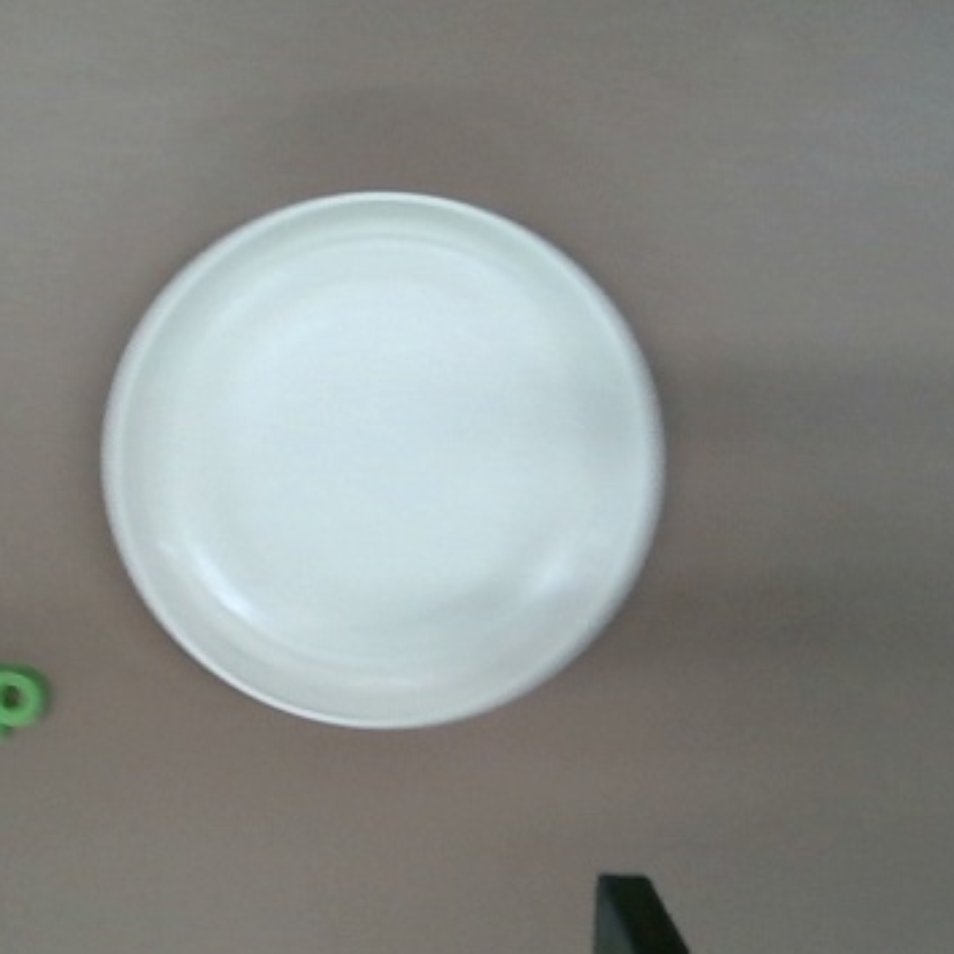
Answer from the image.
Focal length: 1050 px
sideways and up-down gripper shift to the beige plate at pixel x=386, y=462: 2 centimetres right and 5 centimetres up.
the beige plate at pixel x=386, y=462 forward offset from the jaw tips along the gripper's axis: 24 centimetres.
